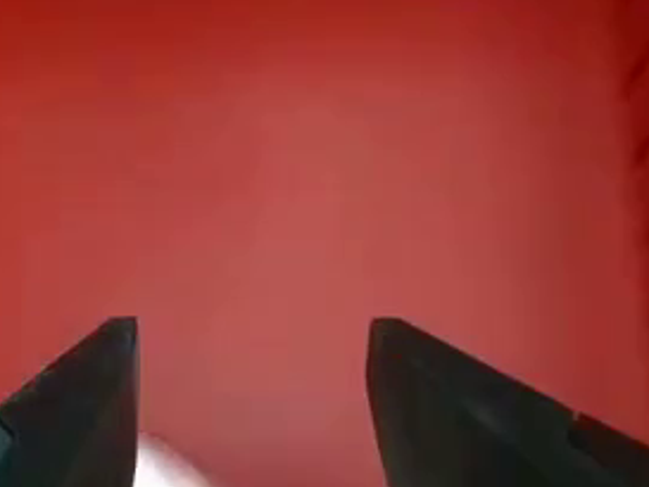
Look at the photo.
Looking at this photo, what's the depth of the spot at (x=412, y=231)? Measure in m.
0.310 metres
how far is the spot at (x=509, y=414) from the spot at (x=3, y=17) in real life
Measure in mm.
339 millimetres
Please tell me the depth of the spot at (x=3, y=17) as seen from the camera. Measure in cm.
34.4 centimetres
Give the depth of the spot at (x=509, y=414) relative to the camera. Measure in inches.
3.1 inches
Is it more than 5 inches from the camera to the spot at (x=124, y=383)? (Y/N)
N
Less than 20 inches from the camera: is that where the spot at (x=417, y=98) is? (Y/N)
Y
